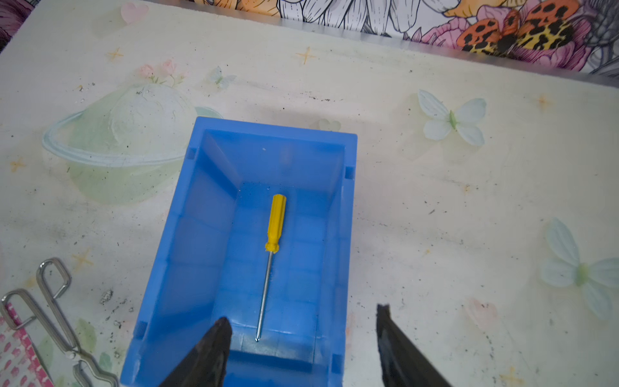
Would you say the blue bin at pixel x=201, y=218 is left or right of the gripper? left
Quick one: fingertip distance to the screwdriver? 7.2 inches
How far is it, along the gripper's heading, from the fingertips to the blue bin? 4.8 inches
